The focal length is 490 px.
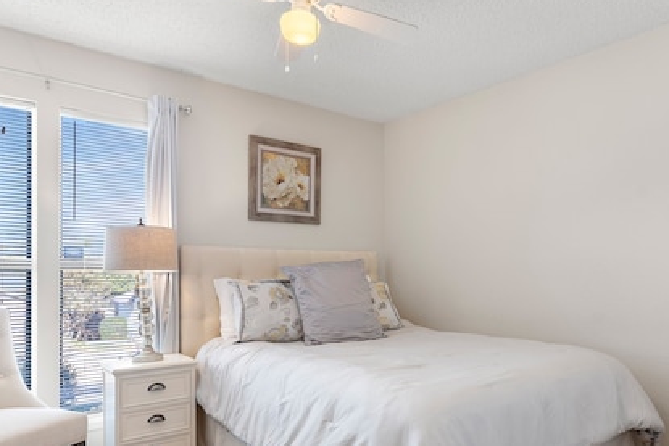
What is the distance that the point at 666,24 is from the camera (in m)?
2.66

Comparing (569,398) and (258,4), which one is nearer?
(569,398)

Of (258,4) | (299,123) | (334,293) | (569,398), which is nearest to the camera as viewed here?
(569,398)

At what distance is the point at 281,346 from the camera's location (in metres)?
2.76

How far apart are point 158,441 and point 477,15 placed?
2.90 m

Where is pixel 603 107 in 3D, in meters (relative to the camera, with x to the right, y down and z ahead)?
(1.65, -0.70, 2.92)

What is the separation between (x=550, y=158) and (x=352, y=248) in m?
1.84

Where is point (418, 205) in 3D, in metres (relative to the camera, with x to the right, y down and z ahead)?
(0.73, -0.14, 4.19)

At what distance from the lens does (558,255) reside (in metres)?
3.08

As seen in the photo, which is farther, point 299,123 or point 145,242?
point 299,123

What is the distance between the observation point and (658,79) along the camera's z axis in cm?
267

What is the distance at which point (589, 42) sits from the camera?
2902 mm

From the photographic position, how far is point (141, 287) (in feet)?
10.1

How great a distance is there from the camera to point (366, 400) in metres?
1.74

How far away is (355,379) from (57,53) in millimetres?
2675

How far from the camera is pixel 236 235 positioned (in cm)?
372

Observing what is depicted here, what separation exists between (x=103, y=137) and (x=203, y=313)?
1.29 meters

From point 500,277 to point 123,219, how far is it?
2.62m

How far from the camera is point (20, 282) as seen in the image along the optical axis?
2.96m

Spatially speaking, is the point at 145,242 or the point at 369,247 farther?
the point at 369,247

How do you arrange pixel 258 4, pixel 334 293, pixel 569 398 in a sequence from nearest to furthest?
pixel 569 398 < pixel 258 4 < pixel 334 293

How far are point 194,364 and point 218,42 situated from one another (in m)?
1.91

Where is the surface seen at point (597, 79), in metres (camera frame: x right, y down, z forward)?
(1.62, -0.88, 2.97)
